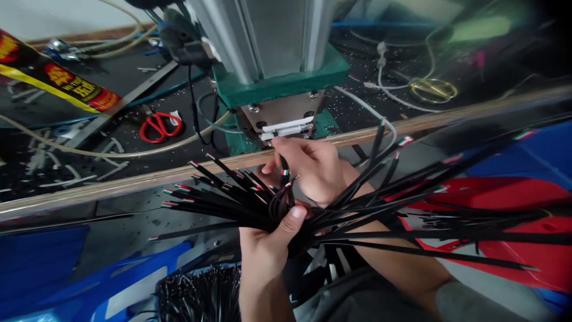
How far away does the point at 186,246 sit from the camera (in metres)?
0.820

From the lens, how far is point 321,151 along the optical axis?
0.148 m

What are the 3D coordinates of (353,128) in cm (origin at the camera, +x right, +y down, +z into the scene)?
(12.2, -7.4, 24.6)

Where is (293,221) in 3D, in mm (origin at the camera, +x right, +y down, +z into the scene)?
(10, 84, 145)

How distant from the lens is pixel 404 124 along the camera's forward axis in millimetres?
221

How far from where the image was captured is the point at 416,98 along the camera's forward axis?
265 millimetres

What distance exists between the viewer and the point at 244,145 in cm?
22.1

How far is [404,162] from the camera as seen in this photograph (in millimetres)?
1003

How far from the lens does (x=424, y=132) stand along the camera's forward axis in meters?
0.399

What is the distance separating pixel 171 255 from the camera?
0.723 metres

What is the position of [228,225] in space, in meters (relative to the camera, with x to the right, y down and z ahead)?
(-0.051, 0.079, 0.128)

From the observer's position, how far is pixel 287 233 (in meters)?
0.140
